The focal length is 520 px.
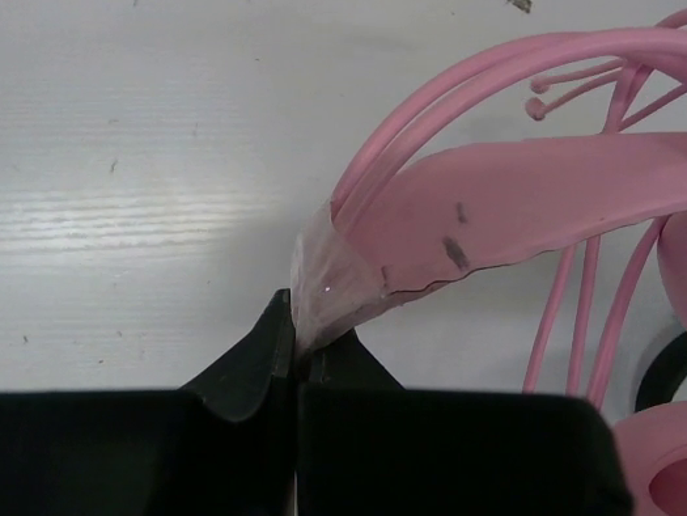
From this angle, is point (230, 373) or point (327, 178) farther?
point (327, 178)

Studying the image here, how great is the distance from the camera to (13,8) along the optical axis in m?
0.279

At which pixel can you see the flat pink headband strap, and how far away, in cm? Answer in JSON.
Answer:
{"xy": [530, 201], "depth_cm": 10.7}

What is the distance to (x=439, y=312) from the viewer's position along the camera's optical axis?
1.101 ft

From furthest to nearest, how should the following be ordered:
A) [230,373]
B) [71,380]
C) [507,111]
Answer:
1. [507,111]
2. [71,380]
3. [230,373]

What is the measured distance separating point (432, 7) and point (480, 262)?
28.2 centimetres

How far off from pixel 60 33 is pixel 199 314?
7.08 inches

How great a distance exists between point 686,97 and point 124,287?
1.318ft

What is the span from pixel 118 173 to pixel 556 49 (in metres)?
0.256

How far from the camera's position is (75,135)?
288mm

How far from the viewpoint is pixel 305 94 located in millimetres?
314

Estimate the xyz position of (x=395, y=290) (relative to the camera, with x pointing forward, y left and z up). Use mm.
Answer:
(98, -10, -6)

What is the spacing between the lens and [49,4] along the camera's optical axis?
11.14 inches

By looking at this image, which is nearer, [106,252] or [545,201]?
[545,201]

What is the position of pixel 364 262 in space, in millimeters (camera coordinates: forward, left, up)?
(101, -4, -1)

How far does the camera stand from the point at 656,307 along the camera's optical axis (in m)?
0.367

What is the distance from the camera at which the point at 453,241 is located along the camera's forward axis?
0.335ft

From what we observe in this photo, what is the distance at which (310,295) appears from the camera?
0.103 metres
